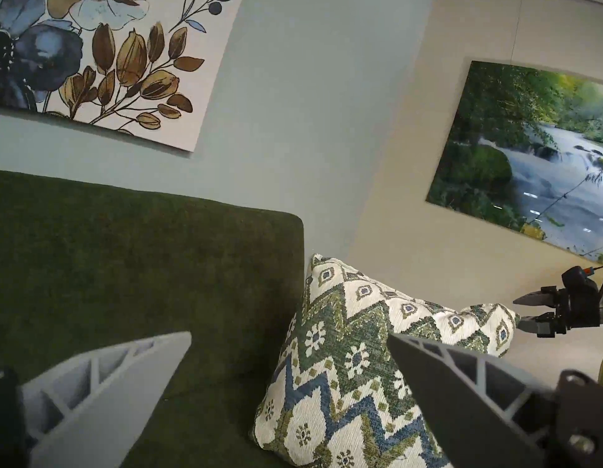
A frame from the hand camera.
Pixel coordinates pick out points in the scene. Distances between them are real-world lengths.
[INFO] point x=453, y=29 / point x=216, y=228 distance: 1789 mm.
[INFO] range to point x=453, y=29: 1590 mm.
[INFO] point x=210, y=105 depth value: 964 mm.
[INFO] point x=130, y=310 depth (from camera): 528 mm.
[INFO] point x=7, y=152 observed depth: 597 mm.
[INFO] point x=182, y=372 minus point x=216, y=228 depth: -105 mm.
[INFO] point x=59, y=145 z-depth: 687 mm.
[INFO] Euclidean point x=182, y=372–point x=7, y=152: 672 mm.
